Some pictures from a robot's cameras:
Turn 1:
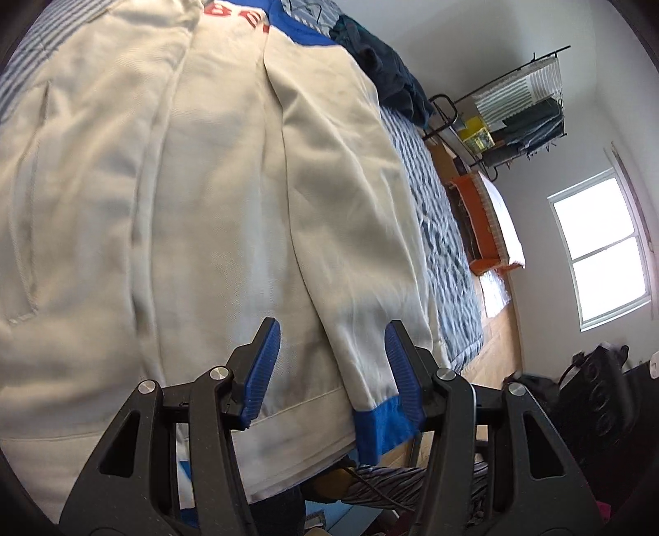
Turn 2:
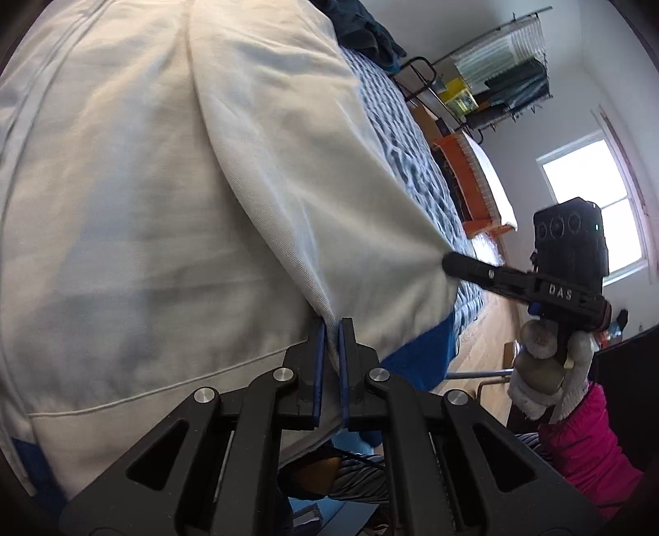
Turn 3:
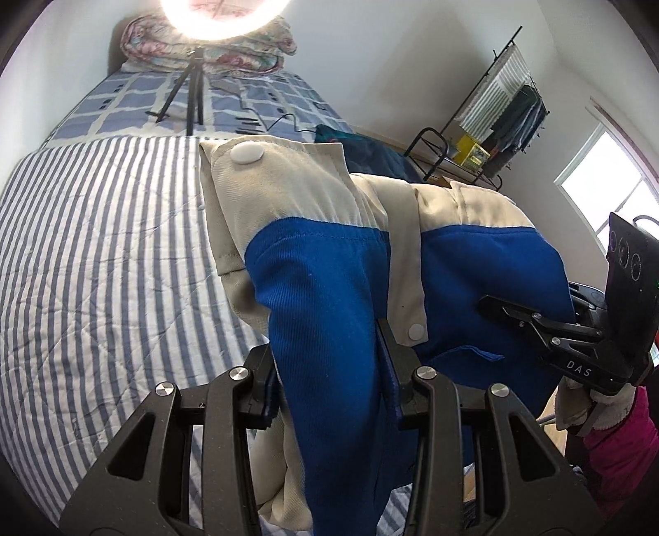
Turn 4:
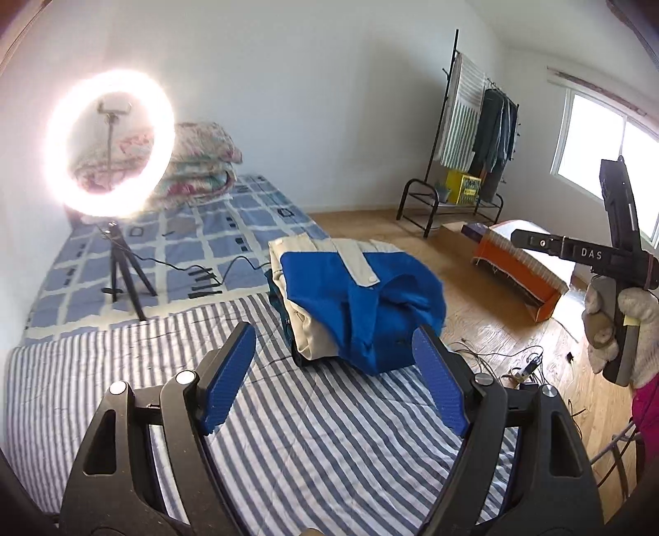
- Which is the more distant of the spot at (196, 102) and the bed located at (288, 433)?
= spot at (196, 102)
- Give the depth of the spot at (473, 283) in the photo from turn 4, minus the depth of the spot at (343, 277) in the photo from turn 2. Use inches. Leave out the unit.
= 48.3
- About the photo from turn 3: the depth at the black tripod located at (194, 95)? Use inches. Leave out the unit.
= 15.0
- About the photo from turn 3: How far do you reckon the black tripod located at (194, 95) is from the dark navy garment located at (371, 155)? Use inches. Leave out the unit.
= 16.2
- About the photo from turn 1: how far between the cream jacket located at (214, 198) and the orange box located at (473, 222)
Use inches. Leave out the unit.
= 69.0
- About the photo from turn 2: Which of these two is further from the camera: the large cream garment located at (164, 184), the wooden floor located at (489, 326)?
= wooden floor
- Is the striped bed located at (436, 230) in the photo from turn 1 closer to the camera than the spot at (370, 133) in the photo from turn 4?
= Yep
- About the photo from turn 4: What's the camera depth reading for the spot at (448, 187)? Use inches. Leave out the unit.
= 76.4
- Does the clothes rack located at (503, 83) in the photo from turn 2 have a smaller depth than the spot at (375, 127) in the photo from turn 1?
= Nope
